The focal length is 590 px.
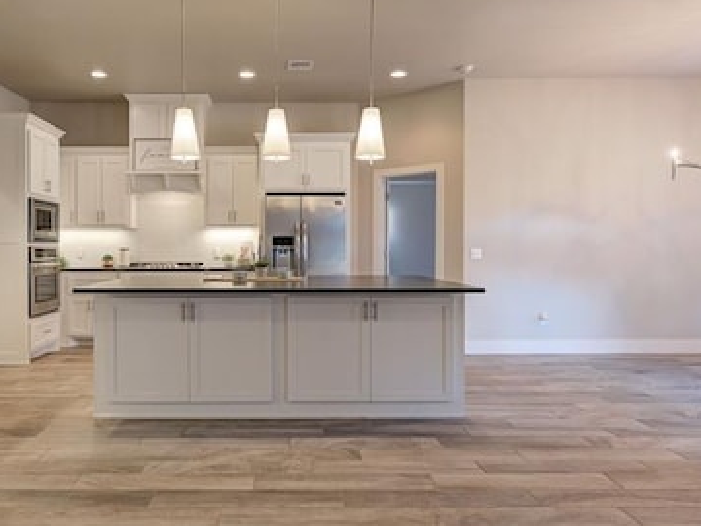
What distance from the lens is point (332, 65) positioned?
19.2 feet

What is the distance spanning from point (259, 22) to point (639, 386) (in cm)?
437

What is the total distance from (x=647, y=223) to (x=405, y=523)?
5.41m

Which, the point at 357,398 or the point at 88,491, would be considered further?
the point at 357,398

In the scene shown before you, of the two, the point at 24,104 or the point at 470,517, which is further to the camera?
the point at 24,104

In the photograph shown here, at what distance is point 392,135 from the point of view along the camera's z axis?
730 centimetres

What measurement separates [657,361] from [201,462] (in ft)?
16.7

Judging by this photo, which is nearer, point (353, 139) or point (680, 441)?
point (680, 441)

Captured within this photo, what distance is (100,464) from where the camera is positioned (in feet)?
10.3

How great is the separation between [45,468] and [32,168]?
11.8 feet

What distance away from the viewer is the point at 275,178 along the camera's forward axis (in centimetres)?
678

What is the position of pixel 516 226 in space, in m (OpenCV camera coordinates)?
(1.78, -0.41, 6.77)

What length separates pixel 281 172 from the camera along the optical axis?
22.2ft

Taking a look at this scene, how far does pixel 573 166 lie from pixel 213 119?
4285 millimetres

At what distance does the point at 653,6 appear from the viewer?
185 inches

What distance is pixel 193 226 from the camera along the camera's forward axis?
7218 mm

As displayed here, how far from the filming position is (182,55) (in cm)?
530

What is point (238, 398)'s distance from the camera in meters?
3.97

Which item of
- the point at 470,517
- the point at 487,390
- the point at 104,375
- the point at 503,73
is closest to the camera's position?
the point at 470,517

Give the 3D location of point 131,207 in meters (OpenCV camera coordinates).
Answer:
(-2.65, -0.67, 6.77)

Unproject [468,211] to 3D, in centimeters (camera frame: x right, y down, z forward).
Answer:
(125, -58, 669)

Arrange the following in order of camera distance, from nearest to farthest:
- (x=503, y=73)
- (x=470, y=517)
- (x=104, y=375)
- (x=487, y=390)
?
1. (x=470, y=517)
2. (x=104, y=375)
3. (x=487, y=390)
4. (x=503, y=73)

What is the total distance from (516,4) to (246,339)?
125 inches
